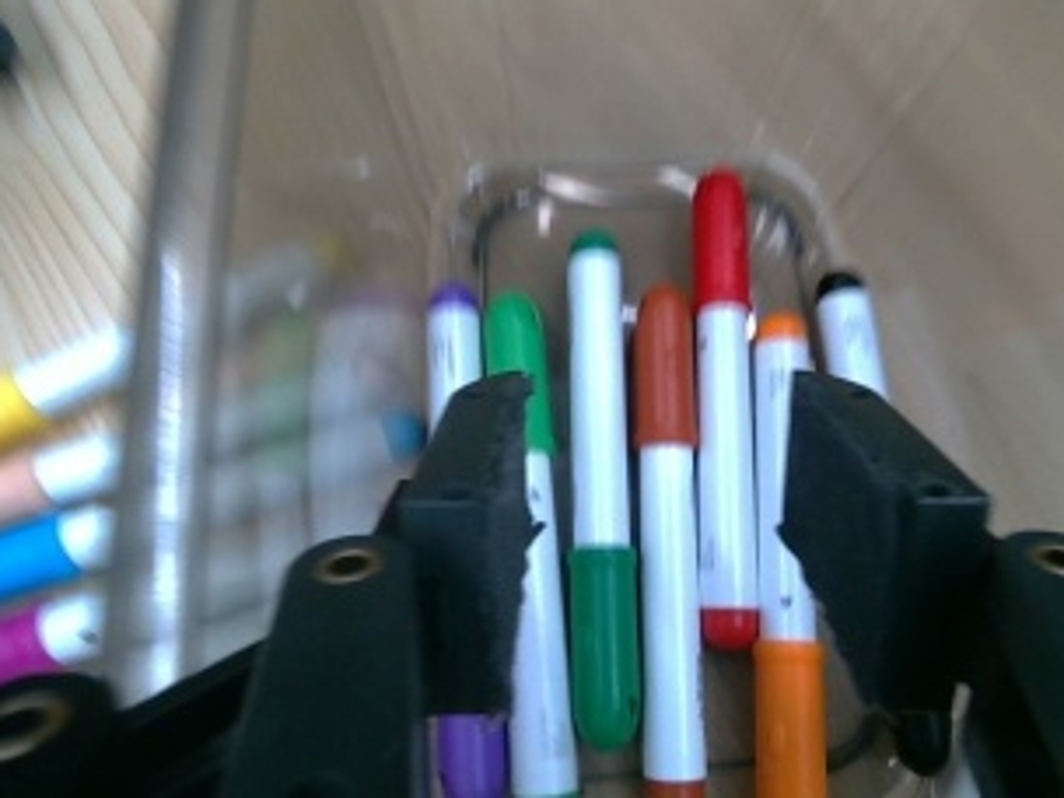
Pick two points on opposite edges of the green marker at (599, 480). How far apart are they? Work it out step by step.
Physical span: about 13.4 cm
Edge pixels: (590, 232), (609, 746)
Span in pixels = sqrt((609 - 590)^2 + (746 - 232)^2) = 514 px
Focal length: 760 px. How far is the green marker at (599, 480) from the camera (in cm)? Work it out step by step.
Depth = focal length * physical span / span in pixels = 760 * 13.4 / 514 = 19.8 cm
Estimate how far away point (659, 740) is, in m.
0.18
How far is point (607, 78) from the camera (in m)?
0.26
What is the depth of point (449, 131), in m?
0.25
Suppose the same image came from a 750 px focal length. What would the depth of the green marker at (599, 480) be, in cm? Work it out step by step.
Depth = focal length * physical span / span in pixels = 750 * 13.4 / 514 = 19.6 cm
